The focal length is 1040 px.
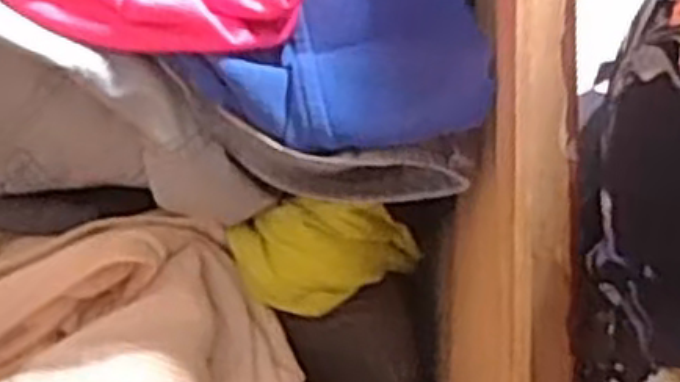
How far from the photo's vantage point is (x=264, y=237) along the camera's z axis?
0.483 m

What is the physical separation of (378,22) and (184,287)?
0.148 metres

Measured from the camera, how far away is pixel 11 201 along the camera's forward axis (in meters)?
0.501

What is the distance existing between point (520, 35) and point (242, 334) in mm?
205

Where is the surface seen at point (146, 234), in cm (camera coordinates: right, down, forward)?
(-8.7, 1.9, 46.5)

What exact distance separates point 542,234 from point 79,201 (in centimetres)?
25.4

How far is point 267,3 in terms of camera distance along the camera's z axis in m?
0.415

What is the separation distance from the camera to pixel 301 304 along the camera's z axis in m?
0.489

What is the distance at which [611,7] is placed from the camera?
60.26 inches

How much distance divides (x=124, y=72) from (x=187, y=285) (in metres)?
0.105

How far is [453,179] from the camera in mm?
420

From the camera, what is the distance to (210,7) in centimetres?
41.9

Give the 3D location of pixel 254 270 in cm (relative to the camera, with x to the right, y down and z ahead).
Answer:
(-4.0, 3.6, 48.6)

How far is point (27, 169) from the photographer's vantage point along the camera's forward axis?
1.589 ft

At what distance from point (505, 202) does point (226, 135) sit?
0.472 feet

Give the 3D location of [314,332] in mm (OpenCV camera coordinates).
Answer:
(-13, 65, 492)

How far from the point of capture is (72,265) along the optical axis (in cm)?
46.3
